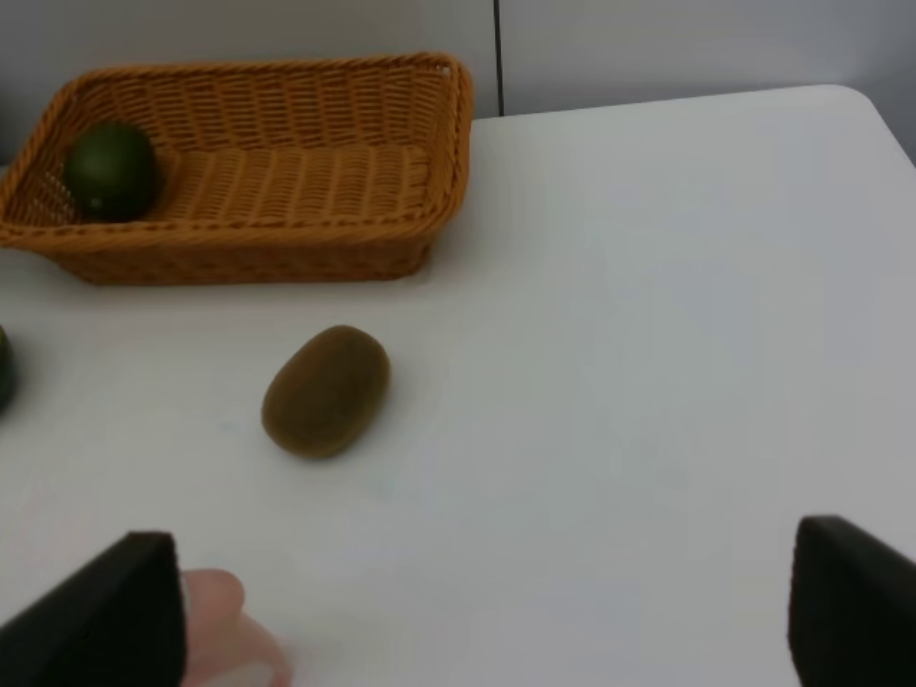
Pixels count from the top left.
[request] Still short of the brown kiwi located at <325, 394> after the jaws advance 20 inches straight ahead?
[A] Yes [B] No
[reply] B
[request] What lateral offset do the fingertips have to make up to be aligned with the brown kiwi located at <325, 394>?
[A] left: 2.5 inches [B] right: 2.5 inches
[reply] A
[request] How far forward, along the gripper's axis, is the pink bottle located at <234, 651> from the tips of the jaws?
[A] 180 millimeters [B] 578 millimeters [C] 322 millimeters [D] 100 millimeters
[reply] A
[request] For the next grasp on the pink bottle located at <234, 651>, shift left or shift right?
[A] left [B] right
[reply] A
